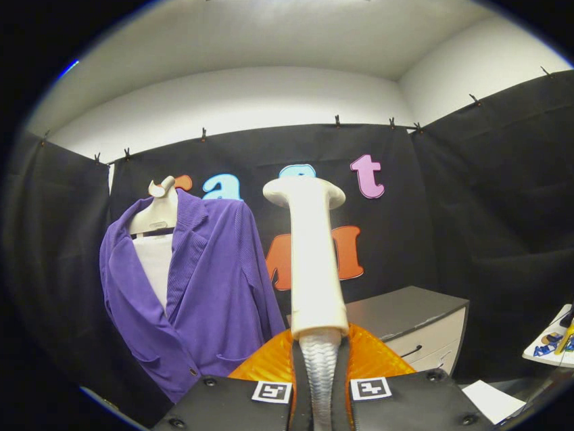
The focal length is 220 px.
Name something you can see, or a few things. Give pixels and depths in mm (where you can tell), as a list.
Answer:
- garment steamer (312, 258)
- white table (567, 358)
- purple jacket (201, 291): 427 mm
- white mannequin torso (157, 245): 462 mm
- grey drawer cabinet (418, 323): 466 mm

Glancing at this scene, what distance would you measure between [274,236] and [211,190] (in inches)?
17.71

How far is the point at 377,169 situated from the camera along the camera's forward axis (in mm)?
1305

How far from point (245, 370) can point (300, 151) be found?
1316 mm

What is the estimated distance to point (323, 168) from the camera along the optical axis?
1.270 m

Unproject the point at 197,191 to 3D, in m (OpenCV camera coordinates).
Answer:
(-0.506, -0.162, 1.175)

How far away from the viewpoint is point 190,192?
1171 millimetres

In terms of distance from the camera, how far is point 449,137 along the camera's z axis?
1124mm

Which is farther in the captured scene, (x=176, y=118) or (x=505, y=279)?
(x=176, y=118)

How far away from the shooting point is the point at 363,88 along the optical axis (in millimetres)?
1784

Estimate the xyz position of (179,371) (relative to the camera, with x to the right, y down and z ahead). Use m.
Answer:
(-0.279, 0.398, 0.343)

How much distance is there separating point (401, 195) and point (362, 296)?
76.4 centimetres

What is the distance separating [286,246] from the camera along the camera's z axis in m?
1.150

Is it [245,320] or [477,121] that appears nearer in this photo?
[245,320]

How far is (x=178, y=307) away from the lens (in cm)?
40.8

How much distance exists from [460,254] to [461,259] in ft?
0.137

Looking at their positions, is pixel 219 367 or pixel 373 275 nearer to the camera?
pixel 219 367

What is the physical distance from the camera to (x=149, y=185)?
1180 mm
